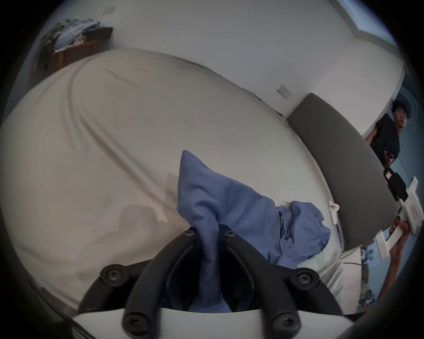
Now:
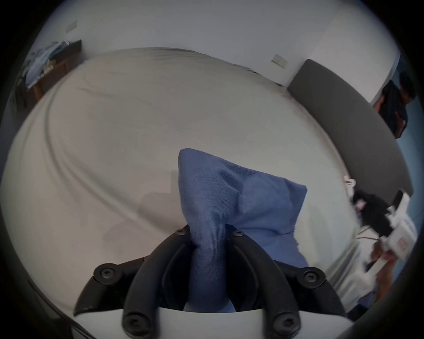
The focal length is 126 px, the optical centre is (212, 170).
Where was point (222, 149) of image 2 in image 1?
[220, 147]
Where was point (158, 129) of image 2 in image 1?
[171, 119]
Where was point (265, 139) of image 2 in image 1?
[257, 150]
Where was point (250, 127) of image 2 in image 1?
[246, 139]
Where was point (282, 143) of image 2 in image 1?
[272, 157]
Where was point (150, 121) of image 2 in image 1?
[166, 113]
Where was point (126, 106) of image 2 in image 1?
[148, 96]
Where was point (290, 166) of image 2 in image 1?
[276, 176]
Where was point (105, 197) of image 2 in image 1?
[115, 153]
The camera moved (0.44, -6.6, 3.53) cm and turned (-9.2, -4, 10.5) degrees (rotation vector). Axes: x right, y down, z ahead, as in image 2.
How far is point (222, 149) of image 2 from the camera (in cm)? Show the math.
Match in image 1: (220, 147)
Lens distortion: small
Corrected for the turn = (220, 147) rotated by (9.2, 4, -10.5) degrees = (223, 123)
Shift in y = 123 - 149 = -26 px
Pixels from centre = 123 - 170 = -47 px
Depth = (focal length * move down - pixels from centre * move ahead) / shift = (126 * (-6.6) - (-47) * 3.53) / (-26) = (-831.6 - (-165.91)) / (-26) = -665.69 / (-26) = 25.6 cm
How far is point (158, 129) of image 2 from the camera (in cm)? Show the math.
Match in image 1: (171, 119)
Lens distortion: too large to triangulate
Depth by eye: about 23.0 cm
